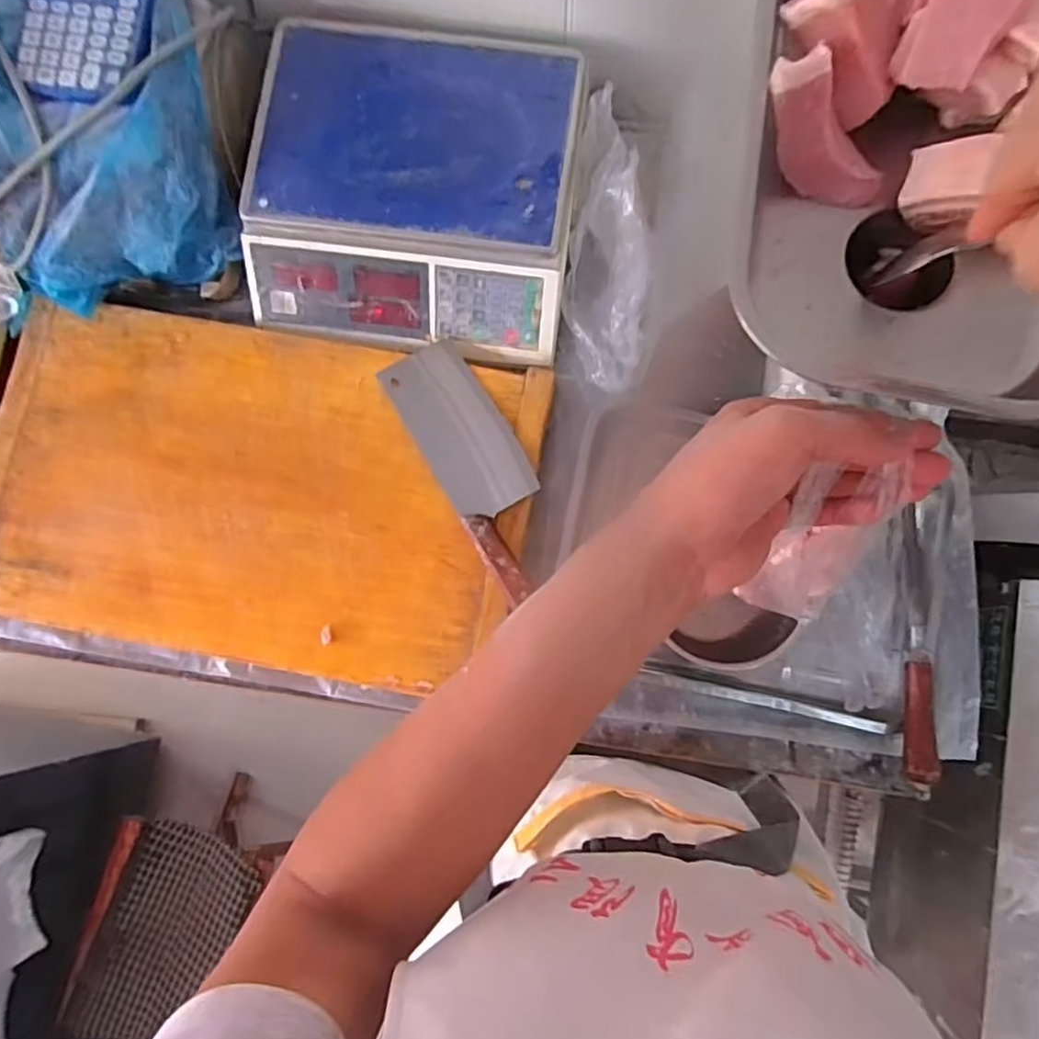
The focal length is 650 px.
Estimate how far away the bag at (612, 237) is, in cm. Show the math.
Edge pixels: (612, 86), (584, 383)
Actual size ≈ 31.8 cm
Size in pixels = sqrt((612 - 584)^2 + (383 - 86)^2) = 298 px
Depth = focal length * actual size / size in pixels = 650 * 31.8 / 298 = 69.4 cm
